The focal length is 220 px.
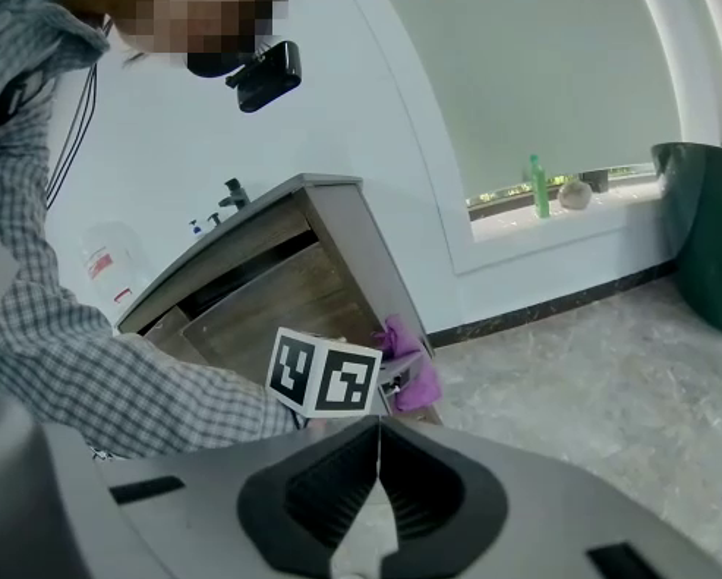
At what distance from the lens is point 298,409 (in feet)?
0.535

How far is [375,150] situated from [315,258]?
1.739 feet

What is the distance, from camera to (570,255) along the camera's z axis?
0.674m

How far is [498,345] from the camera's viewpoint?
0.818 m

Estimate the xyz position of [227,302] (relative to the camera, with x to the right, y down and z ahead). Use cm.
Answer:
(-23.6, 2.0, 36.1)

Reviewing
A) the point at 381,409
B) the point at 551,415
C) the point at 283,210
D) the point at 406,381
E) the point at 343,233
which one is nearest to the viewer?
the point at 381,409

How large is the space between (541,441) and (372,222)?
0.874 metres

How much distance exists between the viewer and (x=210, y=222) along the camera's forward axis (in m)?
0.818

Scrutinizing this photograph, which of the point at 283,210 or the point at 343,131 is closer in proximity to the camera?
the point at 283,210

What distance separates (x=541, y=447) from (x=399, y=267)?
0.762 m

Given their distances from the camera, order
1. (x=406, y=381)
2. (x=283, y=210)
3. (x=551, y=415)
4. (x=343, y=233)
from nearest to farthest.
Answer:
(x=406, y=381)
(x=283, y=210)
(x=343, y=233)
(x=551, y=415)

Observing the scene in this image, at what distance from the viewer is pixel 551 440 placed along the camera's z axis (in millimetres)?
424

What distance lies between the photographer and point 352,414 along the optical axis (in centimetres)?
17.9

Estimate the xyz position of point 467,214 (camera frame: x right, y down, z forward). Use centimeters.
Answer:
(36.2, -26.1, 69.2)

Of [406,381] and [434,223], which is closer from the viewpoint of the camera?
[406,381]

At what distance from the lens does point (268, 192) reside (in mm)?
274

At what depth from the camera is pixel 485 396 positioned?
65.6 cm

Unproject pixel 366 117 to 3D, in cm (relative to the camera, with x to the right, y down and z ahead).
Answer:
(1.2, -54.3, 60.9)

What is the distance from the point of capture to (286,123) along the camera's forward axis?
644mm

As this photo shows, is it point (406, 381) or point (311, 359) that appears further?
point (406, 381)

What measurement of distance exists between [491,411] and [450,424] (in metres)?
0.146

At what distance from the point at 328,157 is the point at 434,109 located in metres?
0.368

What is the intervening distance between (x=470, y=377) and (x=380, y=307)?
605 millimetres
